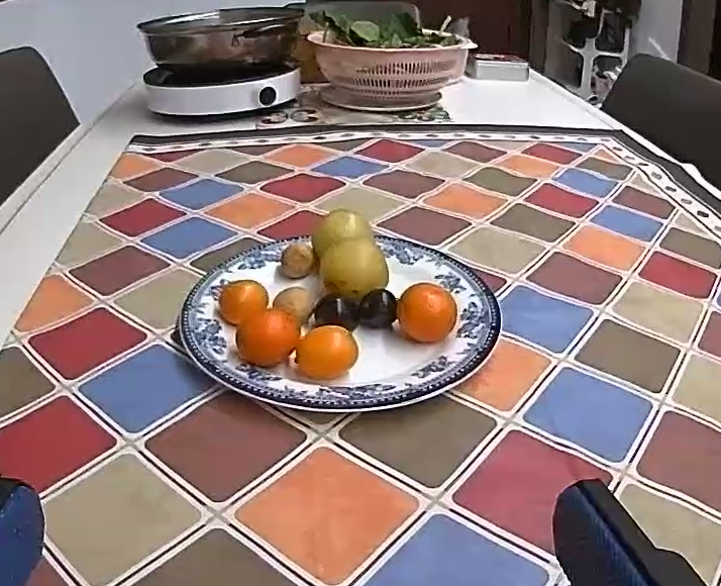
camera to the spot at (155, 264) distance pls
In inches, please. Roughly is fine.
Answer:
About 20 in.
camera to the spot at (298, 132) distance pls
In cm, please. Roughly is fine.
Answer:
About 82 cm.
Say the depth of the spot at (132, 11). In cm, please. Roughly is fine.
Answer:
About 180 cm.
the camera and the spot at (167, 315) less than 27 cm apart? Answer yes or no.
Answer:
No.
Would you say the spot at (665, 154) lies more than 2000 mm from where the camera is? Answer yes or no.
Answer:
No.
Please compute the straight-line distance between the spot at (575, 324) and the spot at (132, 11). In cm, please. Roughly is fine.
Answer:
About 189 cm.
